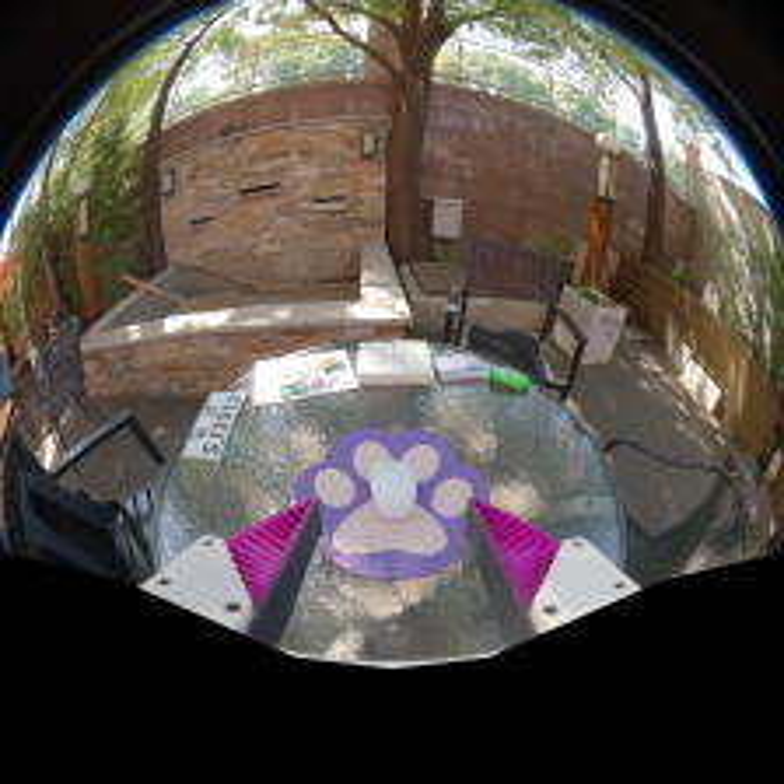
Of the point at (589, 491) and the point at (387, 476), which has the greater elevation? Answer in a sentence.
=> The point at (387, 476) is higher.
